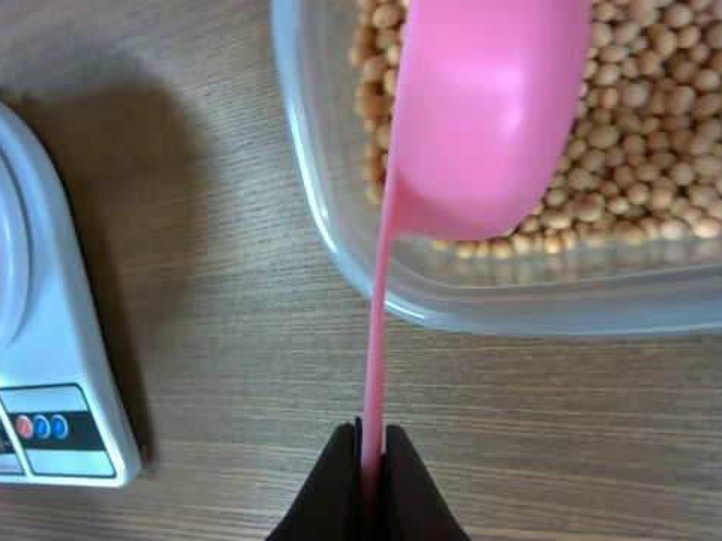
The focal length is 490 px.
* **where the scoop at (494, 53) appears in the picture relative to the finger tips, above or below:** above
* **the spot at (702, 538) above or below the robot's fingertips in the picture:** below
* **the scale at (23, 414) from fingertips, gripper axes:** 7.4 inches left; 4.2 inches down; 5.2 inches forward
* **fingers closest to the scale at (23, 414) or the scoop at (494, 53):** the scoop
